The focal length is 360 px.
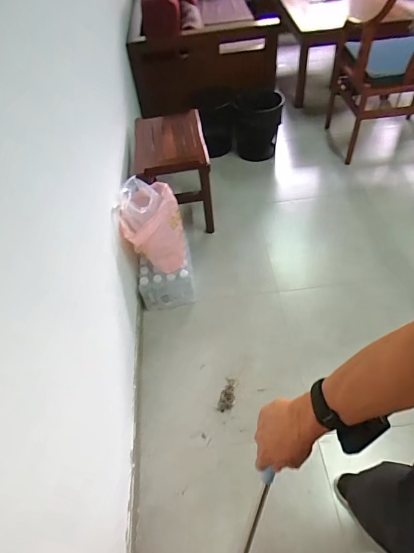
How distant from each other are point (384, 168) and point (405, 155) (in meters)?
0.21

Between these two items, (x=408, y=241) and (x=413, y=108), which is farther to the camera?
(x=413, y=108)

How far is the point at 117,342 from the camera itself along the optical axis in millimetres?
1370

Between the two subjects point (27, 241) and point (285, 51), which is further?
point (285, 51)

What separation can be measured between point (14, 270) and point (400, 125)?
2.11 m

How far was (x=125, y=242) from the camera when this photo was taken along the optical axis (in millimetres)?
1304

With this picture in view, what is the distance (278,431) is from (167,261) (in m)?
1.00

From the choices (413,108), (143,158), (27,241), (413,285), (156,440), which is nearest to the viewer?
(156,440)

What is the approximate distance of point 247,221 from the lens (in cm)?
190.5

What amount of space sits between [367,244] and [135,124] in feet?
4.00

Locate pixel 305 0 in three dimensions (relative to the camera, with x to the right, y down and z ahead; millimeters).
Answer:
(609, -1712, 2248)

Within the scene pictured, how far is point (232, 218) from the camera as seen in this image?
74.84 inches

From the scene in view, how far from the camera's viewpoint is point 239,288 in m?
1.65

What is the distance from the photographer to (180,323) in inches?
60.51

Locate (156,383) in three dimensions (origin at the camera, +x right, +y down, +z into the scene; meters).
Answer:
(-0.186, 0.397, 1.343)

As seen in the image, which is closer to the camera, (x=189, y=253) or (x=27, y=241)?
(x=27, y=241)

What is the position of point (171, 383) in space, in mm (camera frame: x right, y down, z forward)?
(-134, 401, 1354)

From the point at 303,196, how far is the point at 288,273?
49.0 cm

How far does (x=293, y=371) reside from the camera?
1418 mm

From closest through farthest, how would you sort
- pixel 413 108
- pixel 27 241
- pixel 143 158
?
1. pixel 27 241
2. pixel 143 158
3. pixel 413 108

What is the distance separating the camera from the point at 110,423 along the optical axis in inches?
46.82

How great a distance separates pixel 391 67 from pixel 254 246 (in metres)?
1.22

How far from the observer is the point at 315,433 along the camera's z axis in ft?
1.57
